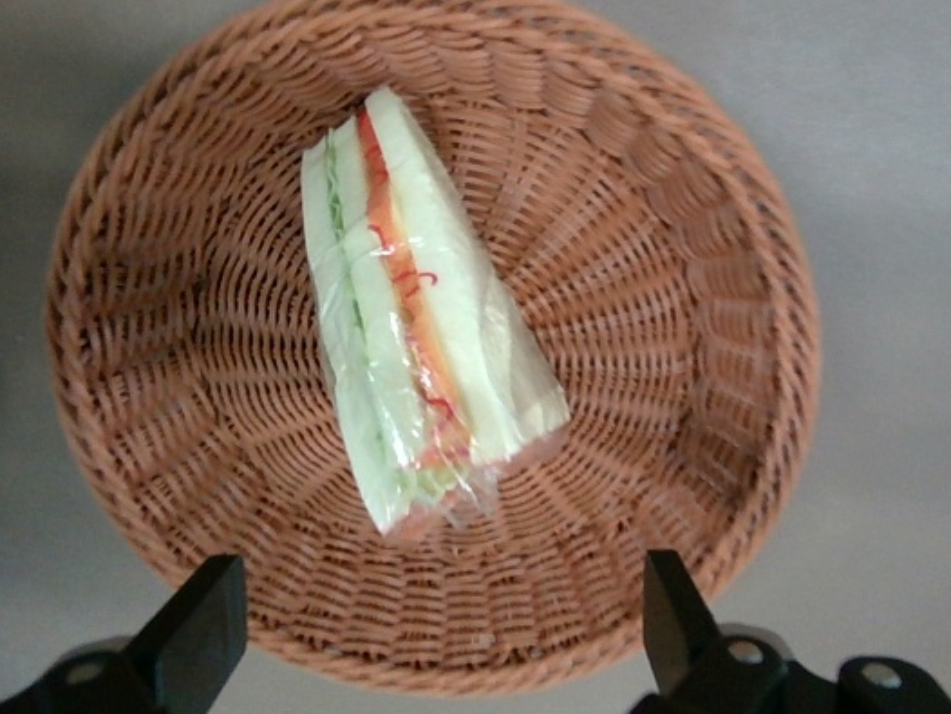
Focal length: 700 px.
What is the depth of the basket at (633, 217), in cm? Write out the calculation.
Physical span ≈ 28.8 cm
Edge pixels: (49, 337), (818, 337)
Apparent span = 818 - 49 = 769 px
Depth = focal length × physical span / apparent span = 700 × 28.8 / 769 = 26.2 cm
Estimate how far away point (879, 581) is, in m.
0.355
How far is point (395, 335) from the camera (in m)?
0.212
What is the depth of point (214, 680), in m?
0.128
